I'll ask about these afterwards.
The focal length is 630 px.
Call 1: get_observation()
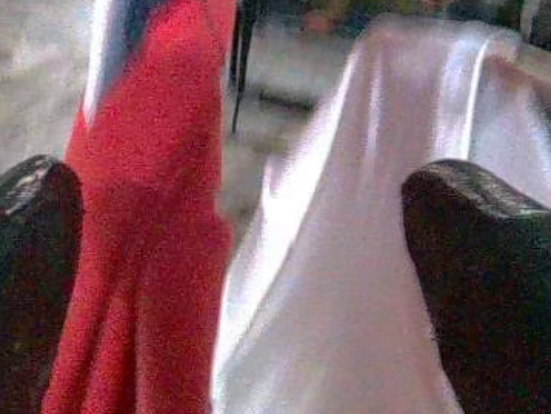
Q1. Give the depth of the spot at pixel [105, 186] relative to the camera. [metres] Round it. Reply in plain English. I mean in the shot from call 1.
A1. The spot at pixel [105, 186] appears at a camera distance of 0.11 meters.

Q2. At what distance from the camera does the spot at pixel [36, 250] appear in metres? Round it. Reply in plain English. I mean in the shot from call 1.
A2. Seen from the camera, the spot at pixel [36, 250] lies at a depth of 0.08 meters.

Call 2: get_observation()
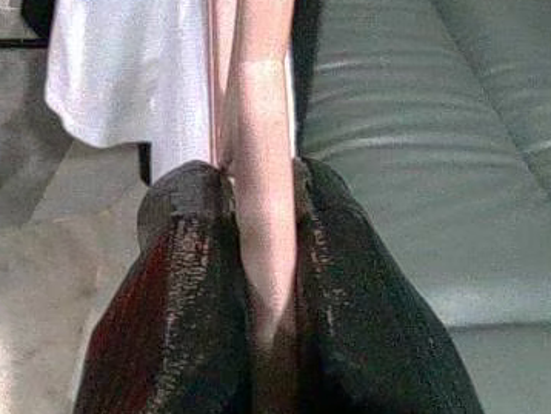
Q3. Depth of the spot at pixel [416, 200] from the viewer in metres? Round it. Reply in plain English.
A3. The distance from the camera to the spot at pixel [416, 200] is 0.52 meters.

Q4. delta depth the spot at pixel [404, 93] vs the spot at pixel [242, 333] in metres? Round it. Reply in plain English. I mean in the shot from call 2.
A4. Subtracting the depth of the spot at pixel [242, 333] from that of the spot at pixel [404, 93] gives 0.53 meters.

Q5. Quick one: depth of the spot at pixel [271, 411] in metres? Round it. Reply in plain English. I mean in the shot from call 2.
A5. By my estimate, the spot at pixel [271, 411] is 0.07 meters from the camera.

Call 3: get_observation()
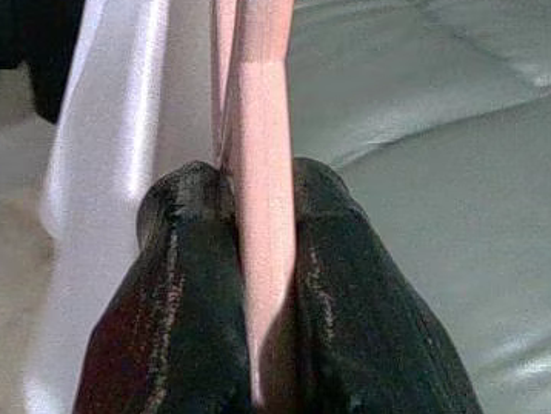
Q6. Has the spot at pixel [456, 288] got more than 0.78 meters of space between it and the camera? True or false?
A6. false

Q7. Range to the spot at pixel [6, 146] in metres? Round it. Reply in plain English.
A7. Relative to the camera, the spot at pixel [6, 146] sits at a depth of 0.89 meters.

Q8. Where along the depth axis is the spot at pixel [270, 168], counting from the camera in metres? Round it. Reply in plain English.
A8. From the viewpoint of this photo, the spot at pixel [270, 168] is 0.07 meters away.

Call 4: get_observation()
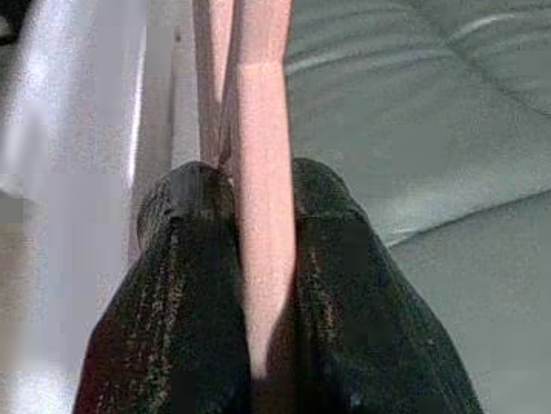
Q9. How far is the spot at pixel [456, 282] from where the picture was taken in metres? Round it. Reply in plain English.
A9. The scene depth at the spot at pixel [456, 282] is 0.45 meters.

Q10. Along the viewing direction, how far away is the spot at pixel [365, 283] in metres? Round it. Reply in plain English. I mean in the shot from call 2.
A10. The camera is separated from the spot at pixel [365, 283] by 0.07 meters.

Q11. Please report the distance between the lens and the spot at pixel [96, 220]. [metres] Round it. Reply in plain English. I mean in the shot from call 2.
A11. The spot at pixel [96, 220] lies at roughly 0.88 meters from the camera.

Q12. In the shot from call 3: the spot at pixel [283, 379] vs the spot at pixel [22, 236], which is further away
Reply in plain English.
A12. Between the spot at pixel [283, 379] and the spot at pixel [22, 236], the more distant from the lens is the spot at pixel [22, 236].

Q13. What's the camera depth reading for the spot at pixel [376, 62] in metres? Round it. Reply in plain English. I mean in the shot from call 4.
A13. The scene depth at the spot at pixel [376, 62] is 0.54 meters.

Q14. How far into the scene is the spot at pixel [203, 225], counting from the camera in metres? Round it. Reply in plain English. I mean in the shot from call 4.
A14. The camera is separated from the spot at pixel [203, 225] by 0.07 meters.

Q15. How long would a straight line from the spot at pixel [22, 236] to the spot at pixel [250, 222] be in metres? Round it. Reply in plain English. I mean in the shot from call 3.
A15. Going straight from the spot at pixel [22, 236] to the spot at pixel [250, 222] covers 0.83 meters.

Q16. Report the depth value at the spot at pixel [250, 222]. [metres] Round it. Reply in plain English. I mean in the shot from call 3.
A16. The range from the camera to the spot at pixel [250, 222] is 0.07 meters.

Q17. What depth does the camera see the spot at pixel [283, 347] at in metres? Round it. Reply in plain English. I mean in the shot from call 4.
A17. The depth of the spot at pixel [283, 347] is 0.07 meters.

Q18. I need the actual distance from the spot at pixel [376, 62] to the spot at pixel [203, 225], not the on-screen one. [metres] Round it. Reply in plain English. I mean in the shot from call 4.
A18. The direct distance between the spot at pixel [376, 62] and the spot at pixel [203, 225] works out to 0.49 meters.

